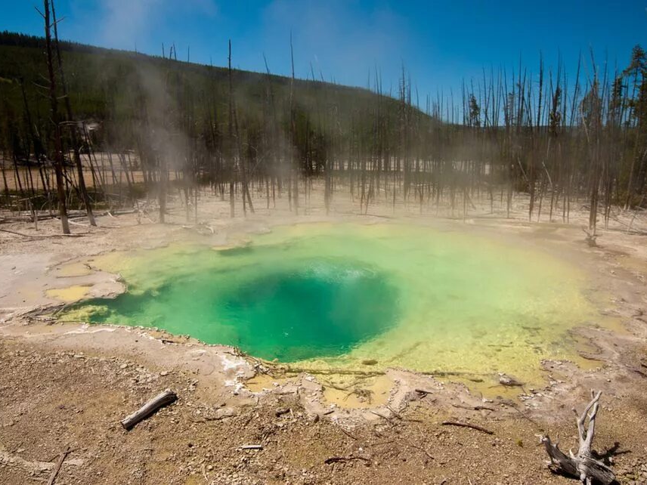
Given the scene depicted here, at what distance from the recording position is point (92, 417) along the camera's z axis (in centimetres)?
277

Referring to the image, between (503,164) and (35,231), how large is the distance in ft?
50.5

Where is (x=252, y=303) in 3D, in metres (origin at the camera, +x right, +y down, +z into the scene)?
(-0.99, 0.85, 5.53)

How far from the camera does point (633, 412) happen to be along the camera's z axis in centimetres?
287

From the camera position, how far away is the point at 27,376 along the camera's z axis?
3.22 metres

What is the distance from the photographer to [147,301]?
5.31 meters

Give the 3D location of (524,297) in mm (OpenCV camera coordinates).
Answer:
(2773, 754, 5362)

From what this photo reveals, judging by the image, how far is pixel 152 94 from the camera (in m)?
10.8

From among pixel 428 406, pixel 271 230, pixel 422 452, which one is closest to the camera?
pixel 422 452

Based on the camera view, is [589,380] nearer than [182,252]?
Yes

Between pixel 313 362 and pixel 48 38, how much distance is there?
8219mm

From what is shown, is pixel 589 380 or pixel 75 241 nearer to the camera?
pixel 589 380

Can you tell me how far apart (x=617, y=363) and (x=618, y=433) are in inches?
43.2

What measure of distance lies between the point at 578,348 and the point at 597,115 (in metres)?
6.04

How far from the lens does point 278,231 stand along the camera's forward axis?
9012 millimetres

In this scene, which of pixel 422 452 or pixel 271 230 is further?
pixel 271 230

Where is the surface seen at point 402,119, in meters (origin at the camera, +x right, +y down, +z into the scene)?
(2.76, -4.29, 13.69)

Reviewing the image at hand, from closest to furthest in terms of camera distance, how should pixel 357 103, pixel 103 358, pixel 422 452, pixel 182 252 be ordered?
pixel 422 452 → pixel 103 358 → pixel 182 252 → pixel 357 103

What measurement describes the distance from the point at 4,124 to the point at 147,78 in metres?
7.61

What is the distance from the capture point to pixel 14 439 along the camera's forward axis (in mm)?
2588

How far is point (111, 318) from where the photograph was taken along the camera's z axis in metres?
4.73

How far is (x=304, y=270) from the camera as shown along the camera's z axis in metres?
6.78

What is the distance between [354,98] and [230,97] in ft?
75.1
